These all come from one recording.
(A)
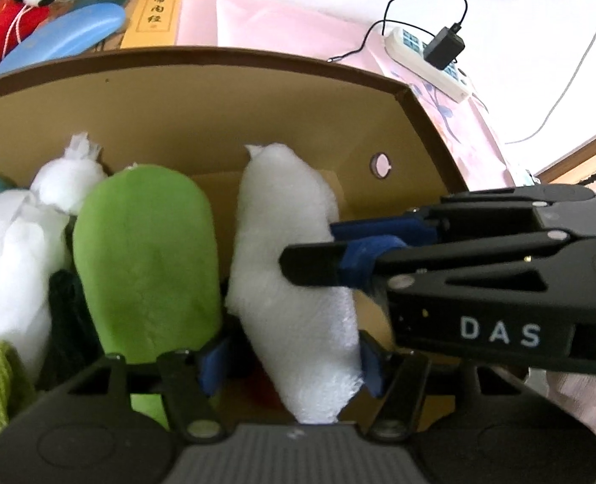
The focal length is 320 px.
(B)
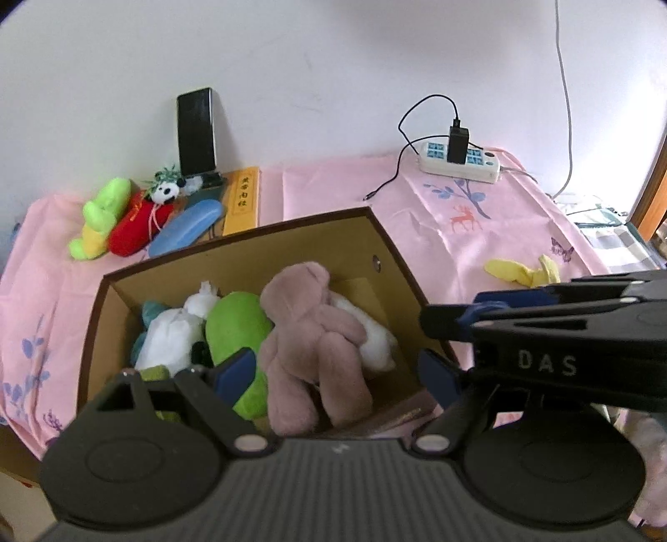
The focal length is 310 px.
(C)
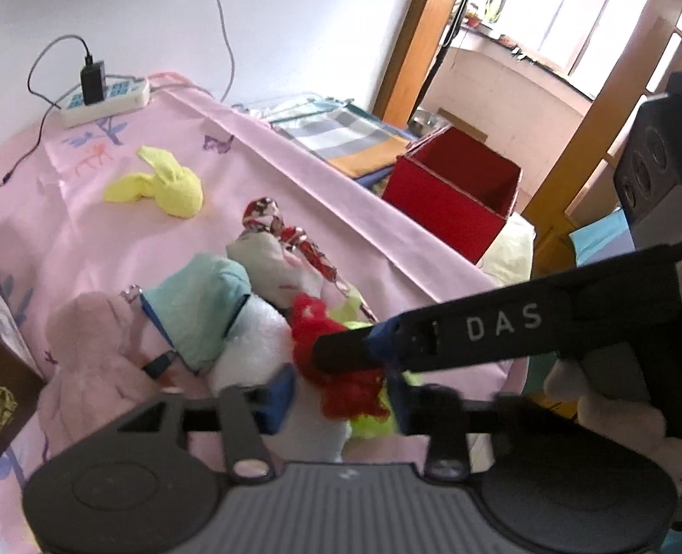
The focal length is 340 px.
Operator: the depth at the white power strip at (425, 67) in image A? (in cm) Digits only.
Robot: 42.8
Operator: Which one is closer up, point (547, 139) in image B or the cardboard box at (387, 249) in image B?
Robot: cardboard box at (387, 249) in image B
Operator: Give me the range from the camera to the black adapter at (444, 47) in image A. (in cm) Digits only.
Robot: 38.2
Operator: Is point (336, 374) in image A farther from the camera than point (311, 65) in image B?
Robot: No.
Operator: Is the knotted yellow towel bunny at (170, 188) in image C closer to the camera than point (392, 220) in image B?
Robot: Yes.
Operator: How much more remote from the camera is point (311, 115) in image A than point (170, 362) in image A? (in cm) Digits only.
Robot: 10.8
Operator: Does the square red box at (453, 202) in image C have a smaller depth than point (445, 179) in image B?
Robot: Yes.
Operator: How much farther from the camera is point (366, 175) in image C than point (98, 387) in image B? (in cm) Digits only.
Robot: 39.5
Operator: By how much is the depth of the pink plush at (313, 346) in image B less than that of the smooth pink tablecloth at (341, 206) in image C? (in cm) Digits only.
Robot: 13.3
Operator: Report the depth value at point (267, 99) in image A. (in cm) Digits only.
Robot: 17.2
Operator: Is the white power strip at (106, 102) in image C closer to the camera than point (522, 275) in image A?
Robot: No.
